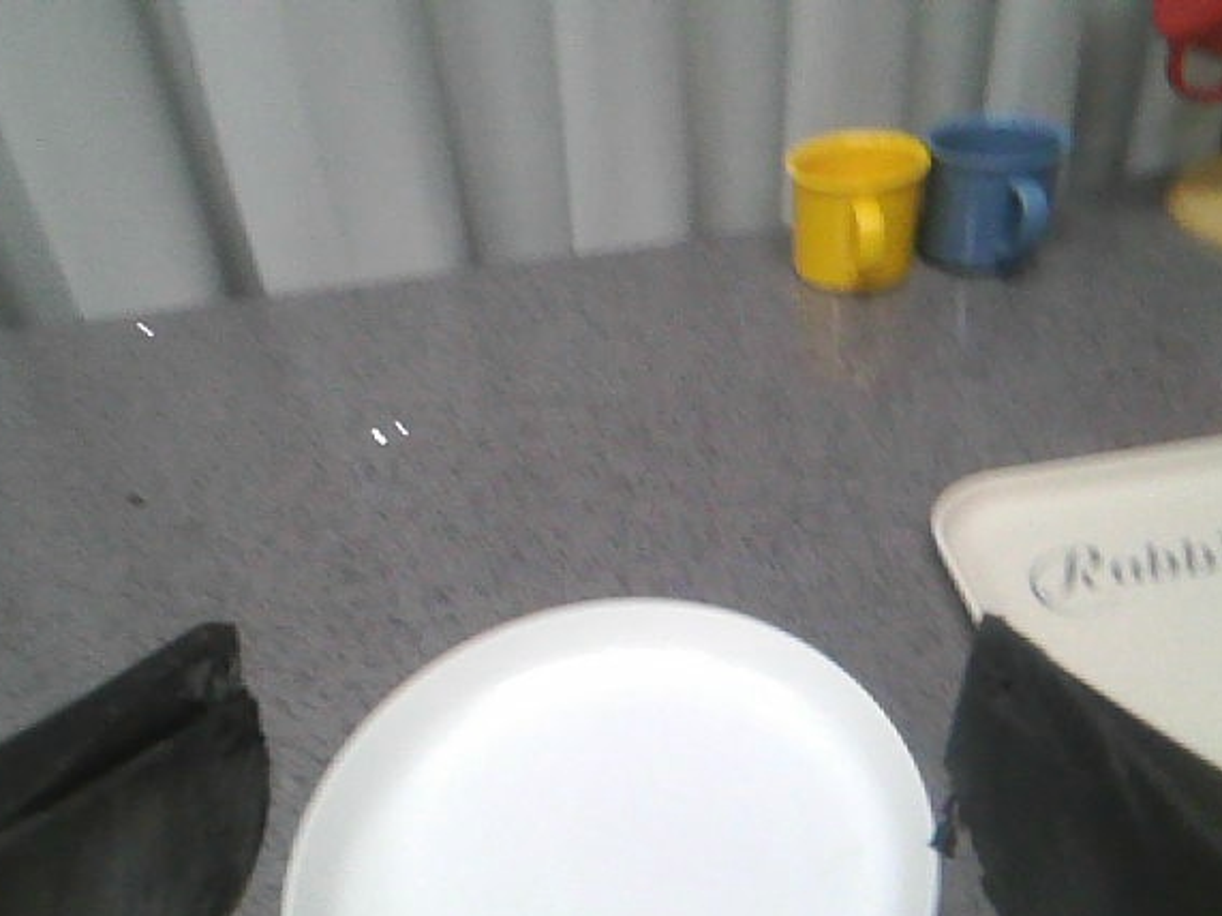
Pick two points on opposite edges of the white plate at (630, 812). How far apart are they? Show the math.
Physical span: about 18.8 cm
Opposite edges: (304, 813), (929, 813)
Apparent span = 929 - 304 = 625 px
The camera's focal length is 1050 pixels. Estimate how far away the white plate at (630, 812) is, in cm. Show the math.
Distance from the camera = focal length * physical span / apparent span = 1050 * 18.8 / 625 = 31.6 cm
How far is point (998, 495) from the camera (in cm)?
41.8
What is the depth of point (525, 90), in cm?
61.4
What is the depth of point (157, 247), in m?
0.637
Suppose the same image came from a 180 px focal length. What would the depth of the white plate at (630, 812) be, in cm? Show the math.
Distance from the camera = focal length * physical span / apparent span = 180 * 18.8 / 625 = 5.4 cm
